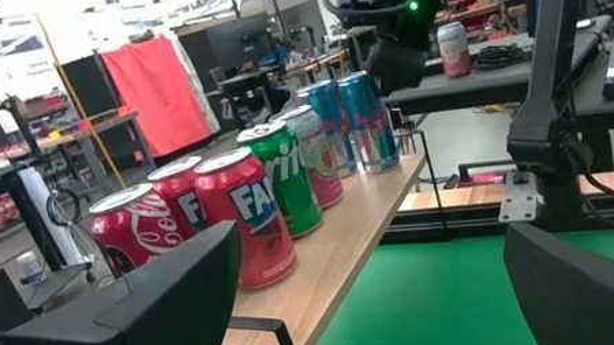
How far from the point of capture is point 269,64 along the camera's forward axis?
4365 mm

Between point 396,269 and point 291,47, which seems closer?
point 396,269

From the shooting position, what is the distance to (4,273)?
2.345 m

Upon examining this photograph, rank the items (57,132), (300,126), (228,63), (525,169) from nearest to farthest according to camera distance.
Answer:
(300,126), (525,169), (57,132), (228,63)

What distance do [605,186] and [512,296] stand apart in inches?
8.90

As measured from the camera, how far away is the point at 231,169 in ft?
1.275

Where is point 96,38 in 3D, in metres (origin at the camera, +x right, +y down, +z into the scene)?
(-2.340, -1.491, 5.013)

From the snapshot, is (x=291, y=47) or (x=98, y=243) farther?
(x=291, y=47)

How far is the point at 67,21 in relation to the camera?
4.919 m

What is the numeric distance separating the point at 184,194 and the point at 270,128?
113 mm

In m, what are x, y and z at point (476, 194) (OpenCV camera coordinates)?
(0.293, 0.038, 0.746)

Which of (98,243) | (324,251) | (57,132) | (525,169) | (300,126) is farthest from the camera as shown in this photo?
(57,132)

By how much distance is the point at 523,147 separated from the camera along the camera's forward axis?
22.42 inches

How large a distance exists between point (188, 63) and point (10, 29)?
6.104 feet

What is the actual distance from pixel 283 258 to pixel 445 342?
0.214m

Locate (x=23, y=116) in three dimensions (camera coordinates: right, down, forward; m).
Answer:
(-1.853, -0.368, 2.987)

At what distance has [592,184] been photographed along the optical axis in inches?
23.15

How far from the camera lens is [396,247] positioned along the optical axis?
70.1cm

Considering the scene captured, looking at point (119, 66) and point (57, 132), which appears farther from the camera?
point (119, 66)

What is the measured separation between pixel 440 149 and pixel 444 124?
644 millimetres

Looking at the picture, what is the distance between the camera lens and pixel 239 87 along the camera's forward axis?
4148 mm

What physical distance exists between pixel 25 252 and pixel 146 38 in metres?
2.763

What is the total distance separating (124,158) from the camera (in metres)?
4.359
